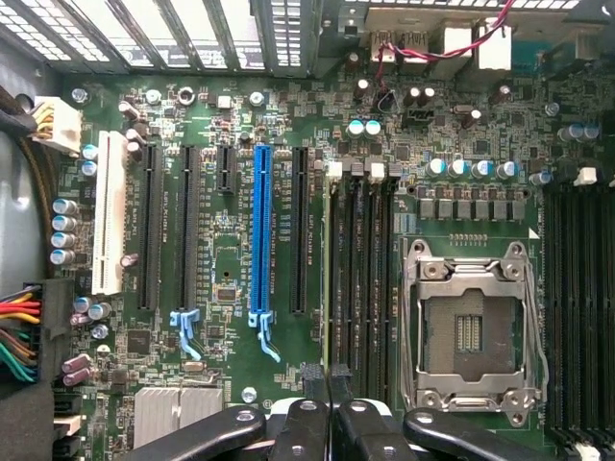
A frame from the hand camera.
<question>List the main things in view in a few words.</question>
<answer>Circuit board, expansion slots, memory slots, CPU socket, heatsink, capacitors, cables, gripper</answer>
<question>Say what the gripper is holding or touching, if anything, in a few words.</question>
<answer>Apparently a thin, upright green board seen edge-on</answer>
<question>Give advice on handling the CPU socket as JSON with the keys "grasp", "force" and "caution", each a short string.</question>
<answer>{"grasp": "touch only the metal frame or its levers", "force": "gentle", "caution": "do not touch the exposed contacts in the middle"}</answer>
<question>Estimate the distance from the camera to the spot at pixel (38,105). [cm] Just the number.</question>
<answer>18.5</answer>
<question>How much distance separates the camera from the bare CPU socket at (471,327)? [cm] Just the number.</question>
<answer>20.9</answer>
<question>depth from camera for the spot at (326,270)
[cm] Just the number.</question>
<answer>20.4</answer>
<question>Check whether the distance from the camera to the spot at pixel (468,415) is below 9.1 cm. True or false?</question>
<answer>false</answer>
